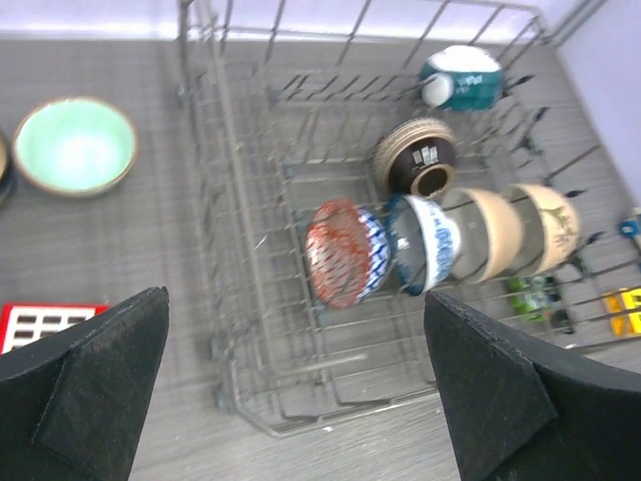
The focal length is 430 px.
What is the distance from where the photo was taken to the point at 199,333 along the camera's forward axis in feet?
1.54

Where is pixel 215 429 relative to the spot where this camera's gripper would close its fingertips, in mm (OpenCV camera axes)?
(-99, 176, 290)

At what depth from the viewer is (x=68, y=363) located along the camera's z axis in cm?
8.2

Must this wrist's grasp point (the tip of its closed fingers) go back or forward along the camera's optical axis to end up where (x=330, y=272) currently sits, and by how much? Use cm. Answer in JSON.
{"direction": "forward", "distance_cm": 35.2}

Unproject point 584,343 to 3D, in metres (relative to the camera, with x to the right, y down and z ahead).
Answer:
(0.372, 0.145, 0.622)

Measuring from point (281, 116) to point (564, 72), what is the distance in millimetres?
610

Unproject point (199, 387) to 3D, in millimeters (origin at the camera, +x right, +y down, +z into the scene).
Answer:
(-128, 155, 450)

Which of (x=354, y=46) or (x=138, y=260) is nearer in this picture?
(x=138, y=260)

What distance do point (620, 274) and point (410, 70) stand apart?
1.529ft

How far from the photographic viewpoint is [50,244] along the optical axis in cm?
45.9

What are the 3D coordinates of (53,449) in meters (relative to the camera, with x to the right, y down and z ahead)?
(-0.050, 0.039, 0.077)

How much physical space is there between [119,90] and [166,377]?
14.68 inches

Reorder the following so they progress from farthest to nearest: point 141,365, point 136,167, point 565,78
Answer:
point 565,78 > point 136,167 > point 141,365

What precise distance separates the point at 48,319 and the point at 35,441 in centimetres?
39.4

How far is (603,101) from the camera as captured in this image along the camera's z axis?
0.82 m

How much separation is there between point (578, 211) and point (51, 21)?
32.69 inches

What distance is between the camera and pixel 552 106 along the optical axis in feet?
2.65

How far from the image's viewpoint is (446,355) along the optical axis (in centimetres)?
12.6

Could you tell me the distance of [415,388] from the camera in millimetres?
521

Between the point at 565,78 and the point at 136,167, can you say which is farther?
the point at 565,78

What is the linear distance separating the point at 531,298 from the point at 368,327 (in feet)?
0.80

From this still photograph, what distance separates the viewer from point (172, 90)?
1.904 feet

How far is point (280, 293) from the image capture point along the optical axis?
51.5cm

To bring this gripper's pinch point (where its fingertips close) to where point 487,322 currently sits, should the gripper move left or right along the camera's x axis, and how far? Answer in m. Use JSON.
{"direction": "right", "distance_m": 0.050}

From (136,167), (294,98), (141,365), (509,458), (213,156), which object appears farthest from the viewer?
(294,98)

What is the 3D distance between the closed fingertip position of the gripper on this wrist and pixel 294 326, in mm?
366

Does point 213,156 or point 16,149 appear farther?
point 213,156
